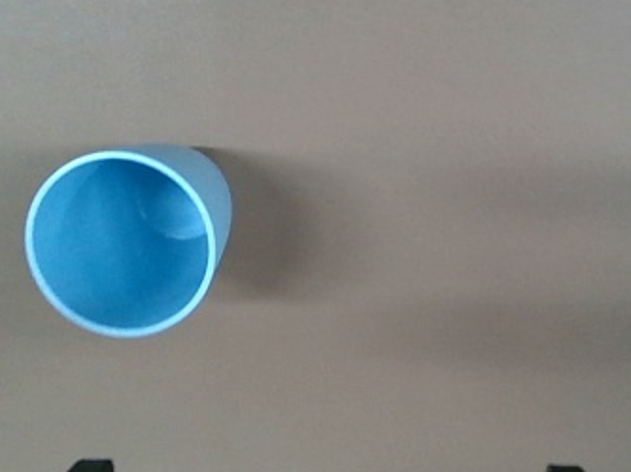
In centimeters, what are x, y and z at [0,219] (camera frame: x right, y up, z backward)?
(-17.3, 0.9, -42.1)

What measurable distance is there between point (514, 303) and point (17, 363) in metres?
0.290

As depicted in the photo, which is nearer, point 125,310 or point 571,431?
point 125,310

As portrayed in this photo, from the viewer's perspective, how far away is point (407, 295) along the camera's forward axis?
16.39 inches

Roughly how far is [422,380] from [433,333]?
3.0cm

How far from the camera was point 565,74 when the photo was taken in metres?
0.379

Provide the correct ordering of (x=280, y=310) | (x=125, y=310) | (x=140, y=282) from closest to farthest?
(x=125, y=310), (x=140, y=282), (x=280, y=310)

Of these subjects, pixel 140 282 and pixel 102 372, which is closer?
pixel 140 282

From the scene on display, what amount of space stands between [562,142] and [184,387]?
0.848 ft

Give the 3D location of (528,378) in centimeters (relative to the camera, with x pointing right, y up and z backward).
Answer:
(12.6, -8.4, -42.4)

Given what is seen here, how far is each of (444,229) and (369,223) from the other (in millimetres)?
42

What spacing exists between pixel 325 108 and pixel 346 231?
0.069 meters

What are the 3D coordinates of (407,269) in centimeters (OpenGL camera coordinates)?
(5.2, -1.9, -41.3)

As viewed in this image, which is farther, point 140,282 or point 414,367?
point 414,367

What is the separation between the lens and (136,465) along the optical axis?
45.5 centimetres

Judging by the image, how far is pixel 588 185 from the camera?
393mm

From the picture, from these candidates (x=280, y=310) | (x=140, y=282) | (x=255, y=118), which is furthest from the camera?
(x=280, y=310)

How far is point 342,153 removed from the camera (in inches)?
15.70

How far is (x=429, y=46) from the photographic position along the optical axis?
38.1cm

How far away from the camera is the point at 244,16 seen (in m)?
0.384

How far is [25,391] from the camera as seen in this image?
0.447m

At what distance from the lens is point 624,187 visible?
1.286 ft

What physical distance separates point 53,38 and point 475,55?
222 mm
